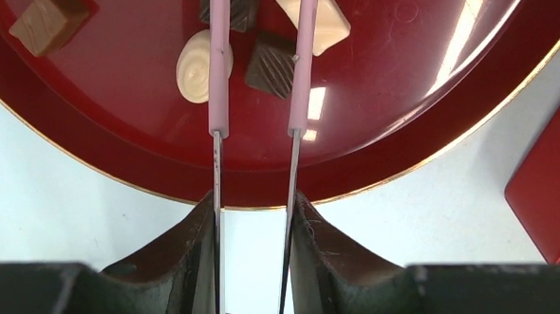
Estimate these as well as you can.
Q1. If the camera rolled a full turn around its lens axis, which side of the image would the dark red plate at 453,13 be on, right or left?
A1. right

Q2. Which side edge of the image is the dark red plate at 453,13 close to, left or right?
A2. right

